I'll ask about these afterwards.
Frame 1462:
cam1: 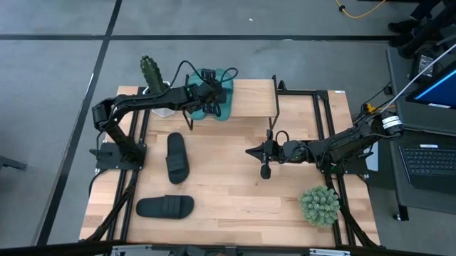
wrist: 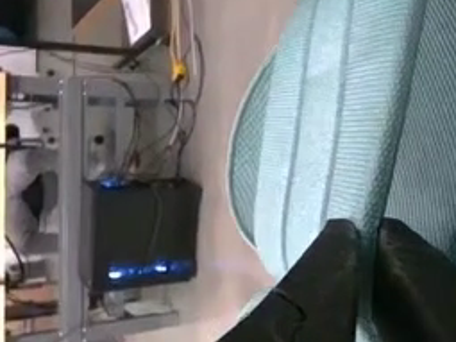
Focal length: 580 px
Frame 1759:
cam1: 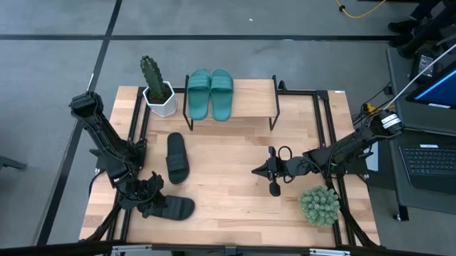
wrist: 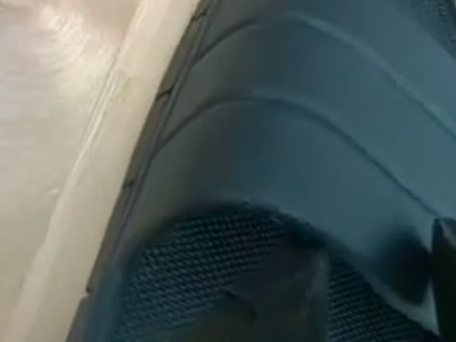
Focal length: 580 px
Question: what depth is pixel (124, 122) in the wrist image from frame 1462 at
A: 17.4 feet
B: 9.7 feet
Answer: B

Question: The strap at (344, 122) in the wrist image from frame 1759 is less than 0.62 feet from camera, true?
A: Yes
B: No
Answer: A

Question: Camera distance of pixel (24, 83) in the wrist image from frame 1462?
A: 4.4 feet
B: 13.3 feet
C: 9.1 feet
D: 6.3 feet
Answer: C

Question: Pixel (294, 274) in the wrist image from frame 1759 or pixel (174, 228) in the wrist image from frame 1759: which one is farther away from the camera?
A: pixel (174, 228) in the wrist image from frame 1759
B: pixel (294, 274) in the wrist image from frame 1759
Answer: A

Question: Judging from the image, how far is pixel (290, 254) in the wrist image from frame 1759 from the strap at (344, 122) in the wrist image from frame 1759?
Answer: 0.1 feet.

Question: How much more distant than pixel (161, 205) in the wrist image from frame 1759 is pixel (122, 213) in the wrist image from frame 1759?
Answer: 0.1 feet.

